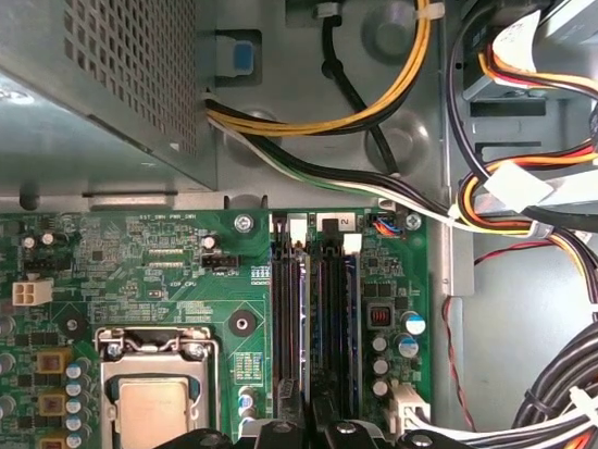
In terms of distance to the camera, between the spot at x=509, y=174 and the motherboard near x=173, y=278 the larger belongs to the motherboard near x=173, y=278.
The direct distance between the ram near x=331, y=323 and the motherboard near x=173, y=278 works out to 3 inches.
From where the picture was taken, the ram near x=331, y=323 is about 7 inches away.
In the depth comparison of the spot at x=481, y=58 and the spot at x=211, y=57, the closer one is the spot at x=481, y=58.
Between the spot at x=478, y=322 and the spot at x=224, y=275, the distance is 5 inches.
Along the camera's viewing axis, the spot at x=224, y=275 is 7 inches out.
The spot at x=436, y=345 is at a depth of 8 inches.
